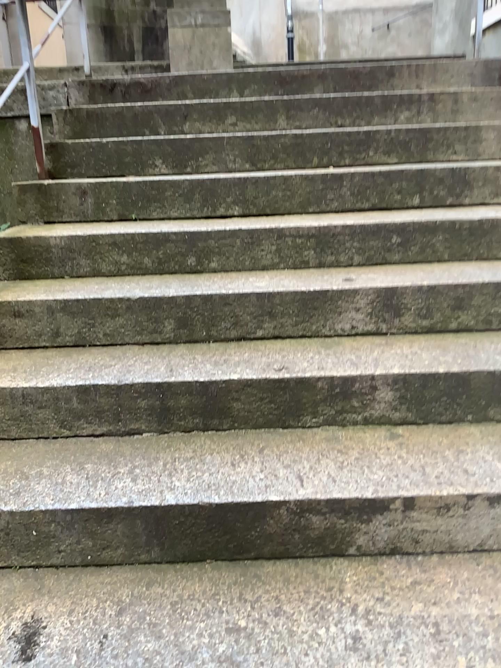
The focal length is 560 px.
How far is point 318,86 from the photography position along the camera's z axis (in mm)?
2883

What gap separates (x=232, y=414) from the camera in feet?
5.06

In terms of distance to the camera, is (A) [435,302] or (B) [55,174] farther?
(B) [55,174]

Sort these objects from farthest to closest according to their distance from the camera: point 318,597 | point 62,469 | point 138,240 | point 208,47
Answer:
point 208,47
point 138,240
point 62,469
point 318,597

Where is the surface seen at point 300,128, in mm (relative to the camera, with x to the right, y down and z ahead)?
(246, -965, 2697)

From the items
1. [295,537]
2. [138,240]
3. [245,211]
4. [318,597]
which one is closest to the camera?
[318,597]

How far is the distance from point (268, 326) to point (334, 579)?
0.79 meters

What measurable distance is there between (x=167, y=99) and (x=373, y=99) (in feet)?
3.45

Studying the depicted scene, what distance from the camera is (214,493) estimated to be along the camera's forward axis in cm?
128

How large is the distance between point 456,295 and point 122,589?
131 centimetres

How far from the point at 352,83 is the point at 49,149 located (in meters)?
1.56

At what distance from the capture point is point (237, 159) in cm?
257

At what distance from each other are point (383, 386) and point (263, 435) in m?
0.36

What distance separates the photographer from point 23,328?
1.80 meters

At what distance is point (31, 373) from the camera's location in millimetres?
1625

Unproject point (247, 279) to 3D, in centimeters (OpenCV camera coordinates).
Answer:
(-1, -16, 191)

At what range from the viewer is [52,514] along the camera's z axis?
1.28 m

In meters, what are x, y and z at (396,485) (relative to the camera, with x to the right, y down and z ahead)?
(0.34, 0.37, 1.28)

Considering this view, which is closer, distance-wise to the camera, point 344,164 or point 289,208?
point 289,208

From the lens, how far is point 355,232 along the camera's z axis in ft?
7.18

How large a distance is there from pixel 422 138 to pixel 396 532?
1970 mm

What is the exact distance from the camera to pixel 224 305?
1778 millimetres

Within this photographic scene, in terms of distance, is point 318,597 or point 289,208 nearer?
point 318,597
